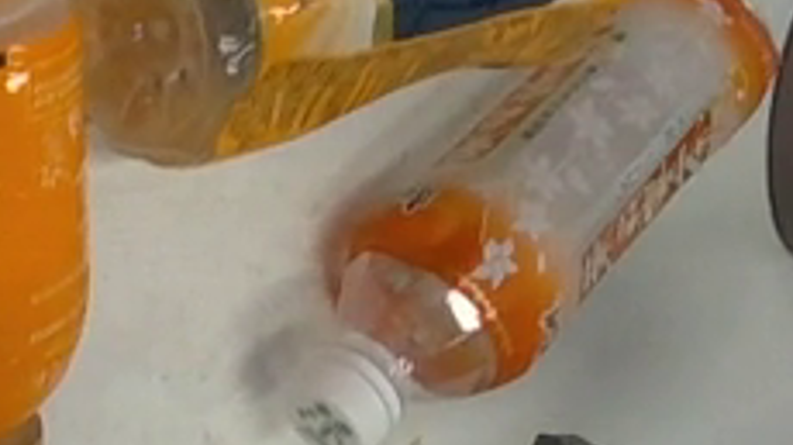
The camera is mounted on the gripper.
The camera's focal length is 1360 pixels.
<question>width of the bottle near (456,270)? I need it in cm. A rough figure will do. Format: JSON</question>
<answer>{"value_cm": 6}</answer>
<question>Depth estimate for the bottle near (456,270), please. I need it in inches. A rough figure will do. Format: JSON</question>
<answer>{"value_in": 15}</answer>
